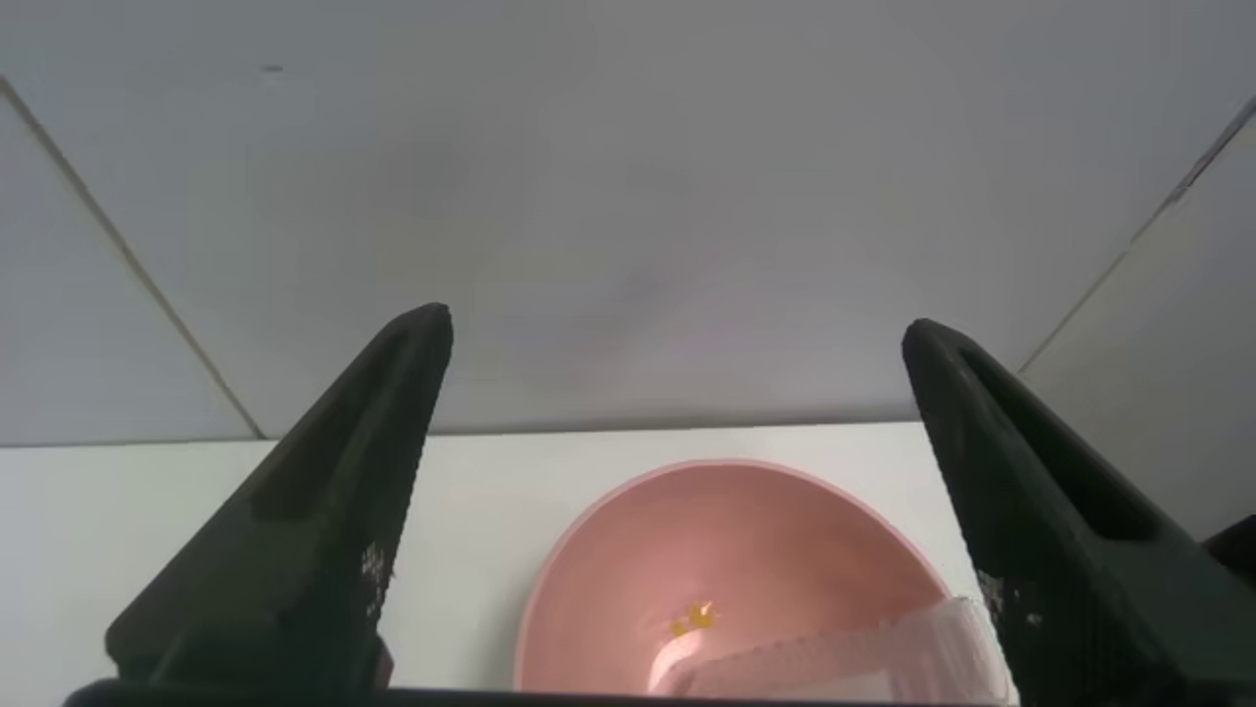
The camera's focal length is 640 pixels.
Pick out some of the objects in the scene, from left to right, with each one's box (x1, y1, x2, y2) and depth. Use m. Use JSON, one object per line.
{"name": "pink bowl", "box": [514, 460, 946, 695], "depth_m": 0.265}
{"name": "clear plastic package", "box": [675, 599, 1009, 705], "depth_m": 0.207}

